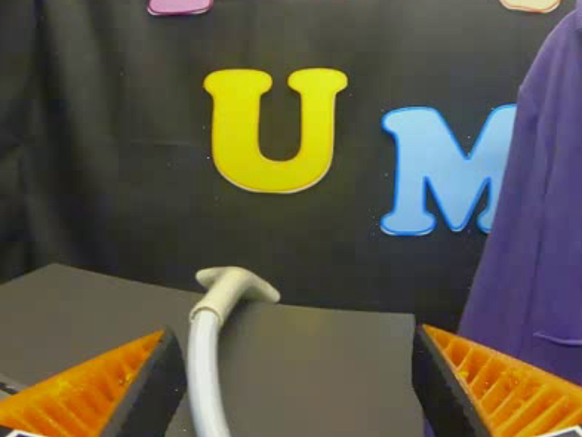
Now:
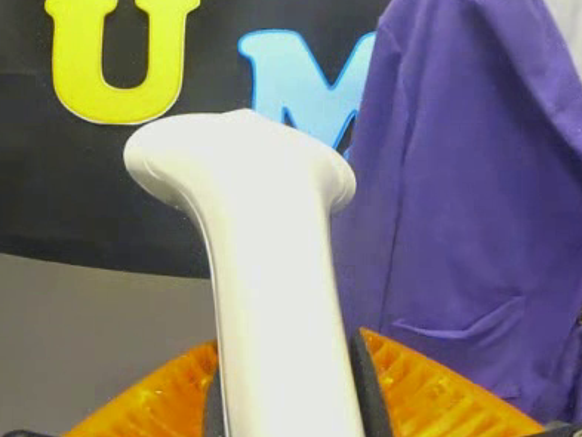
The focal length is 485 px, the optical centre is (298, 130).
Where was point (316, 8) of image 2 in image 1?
[450, 86]
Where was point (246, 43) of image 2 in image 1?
[390, 120]
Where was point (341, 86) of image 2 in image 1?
[476, 156]
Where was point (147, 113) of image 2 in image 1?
[300, 183]
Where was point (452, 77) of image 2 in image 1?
[579, 129]
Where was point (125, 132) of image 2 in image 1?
[280, 200]
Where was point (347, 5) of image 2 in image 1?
[478, 82]
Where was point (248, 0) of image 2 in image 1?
[389, 80]
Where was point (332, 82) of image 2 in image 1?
[468, 152]
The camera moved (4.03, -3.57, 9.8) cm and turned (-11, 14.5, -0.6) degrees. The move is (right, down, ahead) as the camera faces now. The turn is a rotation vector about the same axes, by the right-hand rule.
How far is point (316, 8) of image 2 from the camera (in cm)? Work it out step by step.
In image 1: (450, 86)
Lens distortion: too large to triangulate
Estimated depth ≈ 89.7 cm
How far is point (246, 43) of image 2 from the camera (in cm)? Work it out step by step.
In image 1: (390, 120)
Lens distortion: too large to triangulate
Estimated depth ≈ 89.6 cm
